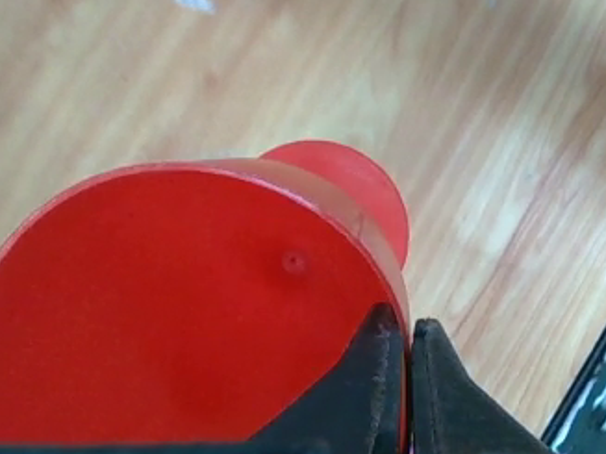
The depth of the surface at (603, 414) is 14.7 in.
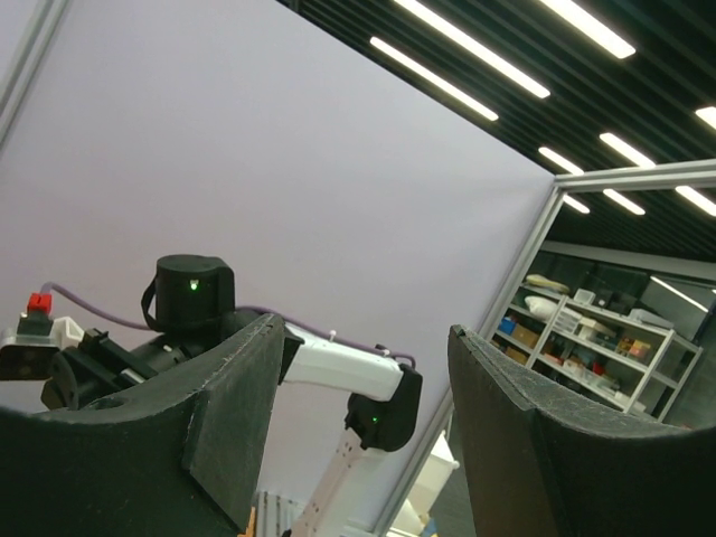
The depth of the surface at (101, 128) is 31.2 in.
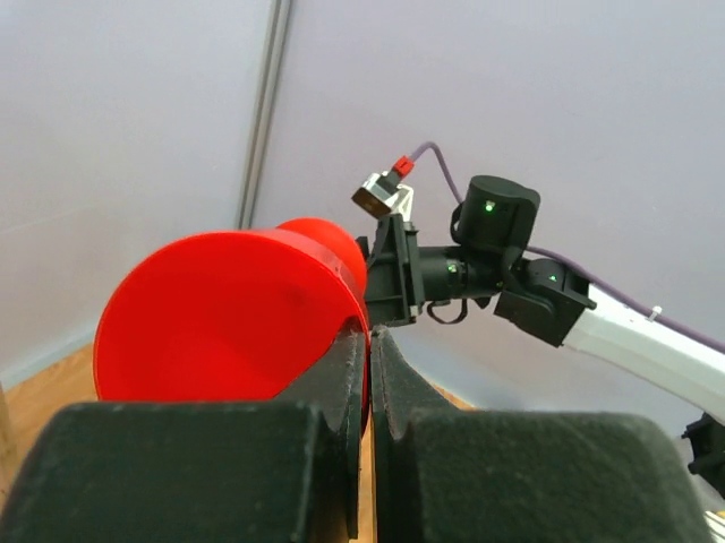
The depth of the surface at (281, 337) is 5.8 in.
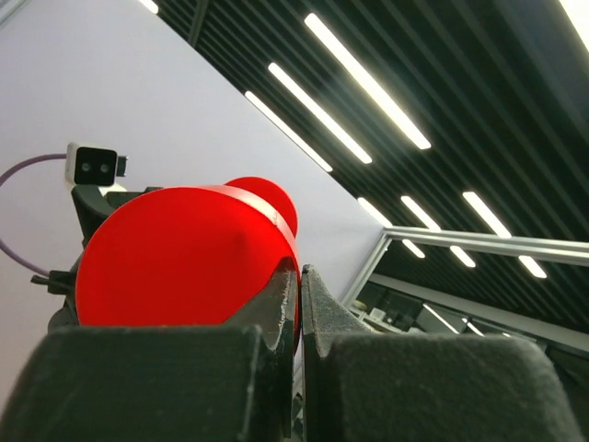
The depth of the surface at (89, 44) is 29.8 in.
